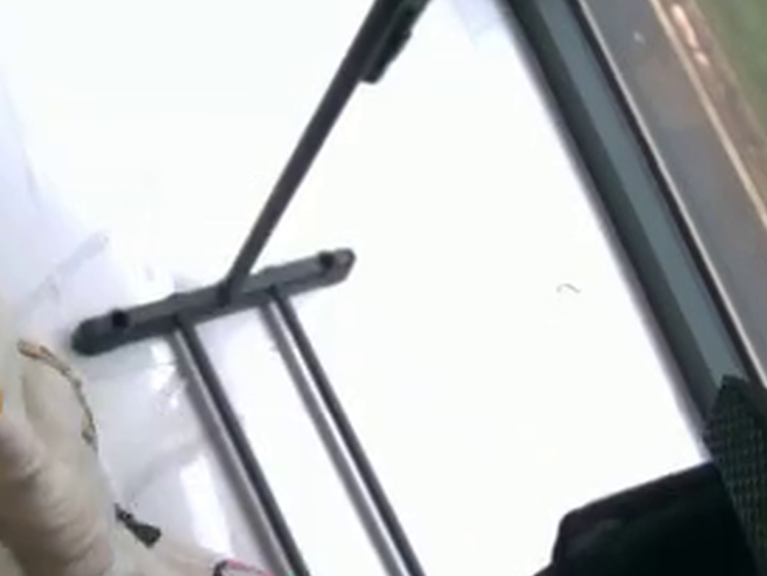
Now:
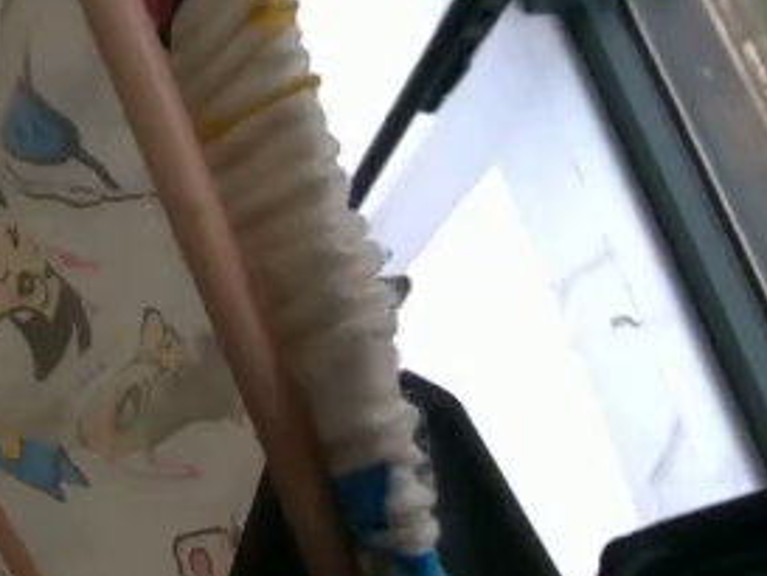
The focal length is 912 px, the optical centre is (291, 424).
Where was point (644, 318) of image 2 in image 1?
[586, 287]
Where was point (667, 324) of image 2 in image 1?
[613, 294]
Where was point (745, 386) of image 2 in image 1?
[681, 346]
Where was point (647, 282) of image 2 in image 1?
[593, 252]
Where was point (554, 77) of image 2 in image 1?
[493, 44]
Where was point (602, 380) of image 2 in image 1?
[544, 345]
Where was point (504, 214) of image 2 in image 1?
[443, 182]
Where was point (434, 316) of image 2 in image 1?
[377, 286]
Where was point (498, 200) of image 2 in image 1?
[437, 168]
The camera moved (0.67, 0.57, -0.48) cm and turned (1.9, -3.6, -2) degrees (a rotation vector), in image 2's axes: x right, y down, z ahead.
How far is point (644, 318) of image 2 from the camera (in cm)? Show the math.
Same point in image 1: (586, 287)
Lens distortion: small
Corrected for the turn = (586, 287) rotated by (-1.9, 3.6, 2) degrees = (653, 327)
Shift in x = 653 - 644 = 9 px, too small to triangulate
Depth ~ 143.2 cm
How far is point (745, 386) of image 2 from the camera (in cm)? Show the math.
Same point in image 1: (681, 346)
Lens distortion: small
Corrected for the turn = (681, 346) rotated by (-1.9, 3.6, 2) degrees = (752, 390)
Shift in x = 752 - 745 = 7 px, too small to triangulate
Depth ~ 139.9 cm
